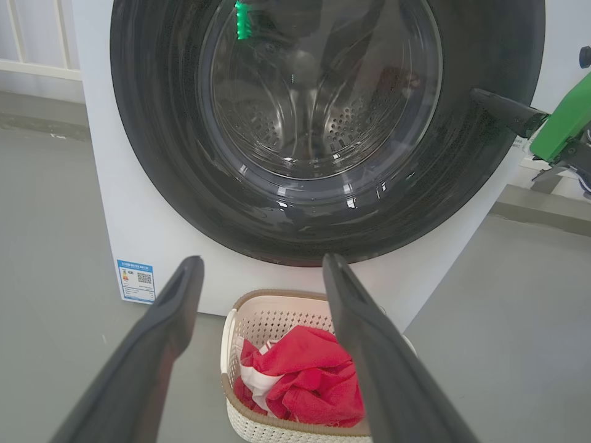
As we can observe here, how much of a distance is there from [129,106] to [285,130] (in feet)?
0.723

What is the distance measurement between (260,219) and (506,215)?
144.7 centimetres

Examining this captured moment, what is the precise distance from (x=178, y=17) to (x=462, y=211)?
0.481 m

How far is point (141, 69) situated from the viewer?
13.75 inches

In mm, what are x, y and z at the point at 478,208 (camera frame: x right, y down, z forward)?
(287, -18, 497)

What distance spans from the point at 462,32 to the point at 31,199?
1163mm

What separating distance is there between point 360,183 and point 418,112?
12.6 centimetres

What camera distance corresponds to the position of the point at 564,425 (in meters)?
0.637

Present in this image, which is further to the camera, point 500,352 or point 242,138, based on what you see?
point 500,352

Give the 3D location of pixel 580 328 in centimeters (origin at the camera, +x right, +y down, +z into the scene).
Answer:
(84.7, 31.8, 92.2)

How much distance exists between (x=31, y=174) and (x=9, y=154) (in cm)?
22.5

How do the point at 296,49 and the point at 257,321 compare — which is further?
the point at 257,321

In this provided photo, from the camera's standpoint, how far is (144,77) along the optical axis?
0.354m

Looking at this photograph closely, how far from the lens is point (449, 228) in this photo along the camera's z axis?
20.35 inches

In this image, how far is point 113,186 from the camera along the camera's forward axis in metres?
0.466

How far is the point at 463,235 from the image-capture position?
1.722 feet

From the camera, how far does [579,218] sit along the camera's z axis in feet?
4.810

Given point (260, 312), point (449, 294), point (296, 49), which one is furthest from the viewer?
point (449, 294)

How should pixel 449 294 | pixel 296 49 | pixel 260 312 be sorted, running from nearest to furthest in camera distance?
1. pixel 296 49
2. pixel 260 312
3. pixel 449 294

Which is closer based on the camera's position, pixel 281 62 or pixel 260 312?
pixel 281 62

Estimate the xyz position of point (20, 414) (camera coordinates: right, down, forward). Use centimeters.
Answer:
(-45.6, 32.2, 42.1)

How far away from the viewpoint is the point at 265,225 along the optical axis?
47.5 centimetres

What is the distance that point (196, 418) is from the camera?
0.486m
